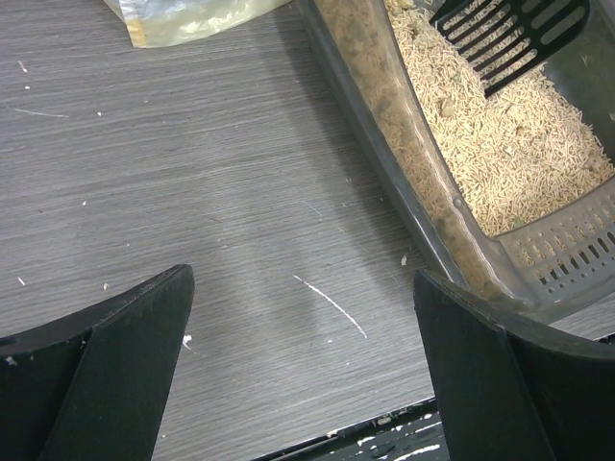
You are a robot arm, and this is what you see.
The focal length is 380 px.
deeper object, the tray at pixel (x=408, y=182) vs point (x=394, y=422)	point (x=394, y=422)
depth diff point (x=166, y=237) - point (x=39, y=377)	9 inches
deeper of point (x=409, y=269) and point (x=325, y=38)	point (x=409, y=269)
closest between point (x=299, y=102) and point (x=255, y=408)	point (x=255, y=408)
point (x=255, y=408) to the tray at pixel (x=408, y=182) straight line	8 inches
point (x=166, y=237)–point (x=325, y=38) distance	7 inches
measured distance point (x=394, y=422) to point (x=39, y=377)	11 inches
